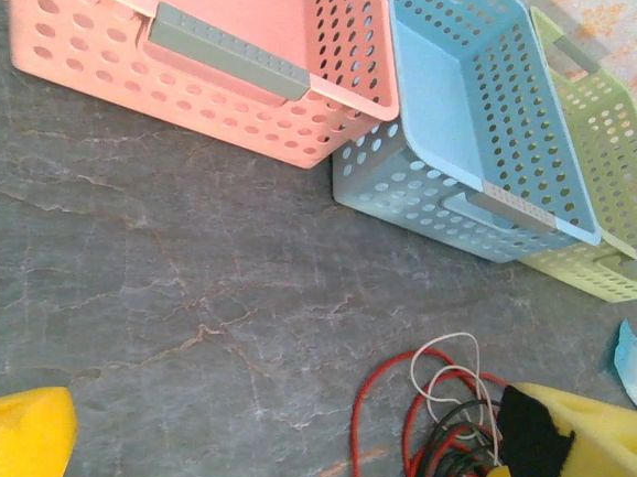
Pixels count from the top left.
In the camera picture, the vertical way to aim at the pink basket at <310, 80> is up.
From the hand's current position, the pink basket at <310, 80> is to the right.
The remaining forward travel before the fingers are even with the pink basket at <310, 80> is seventeen centimetres.
